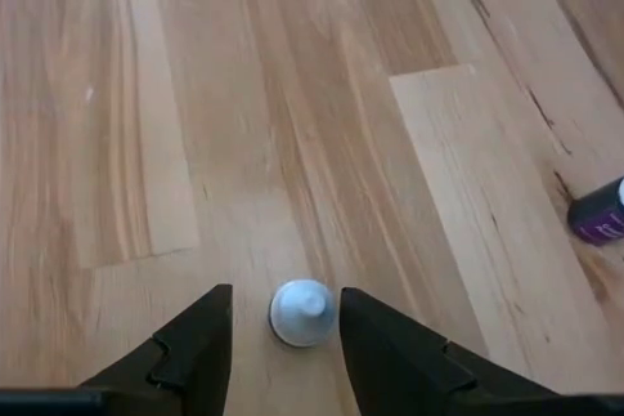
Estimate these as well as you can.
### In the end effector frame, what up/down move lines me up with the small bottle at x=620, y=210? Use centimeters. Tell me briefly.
About 1.9 cm up.

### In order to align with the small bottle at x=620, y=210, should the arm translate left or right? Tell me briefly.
Confirmed: right.

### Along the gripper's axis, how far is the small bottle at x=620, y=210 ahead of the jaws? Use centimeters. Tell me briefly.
About 2.7 cm.

